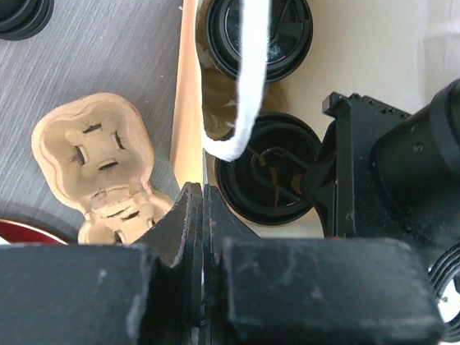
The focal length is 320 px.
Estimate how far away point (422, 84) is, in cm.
20.1
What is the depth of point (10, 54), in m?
0.344
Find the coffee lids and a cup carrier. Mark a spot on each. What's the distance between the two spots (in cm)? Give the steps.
Coffee lids: at (294, 20), depth ≈ 26.7 cm
Cup carrier: at (102, 160), depth ≈ 35.6 cm
Gap across the image ≈ 22.4 cm
Depth gap = 35.6 - 26.7 = 8.9 cm
Total distance = sqrt(gap across the image^2 + depth gap^2) = sqrt(22.4^2 + 8.9^2) = 24.1 cm
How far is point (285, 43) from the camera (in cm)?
26.9
